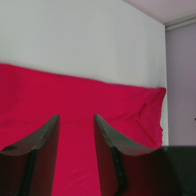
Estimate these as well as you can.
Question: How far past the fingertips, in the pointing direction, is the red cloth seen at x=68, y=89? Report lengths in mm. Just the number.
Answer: 142

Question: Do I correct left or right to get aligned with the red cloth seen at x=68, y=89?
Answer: left

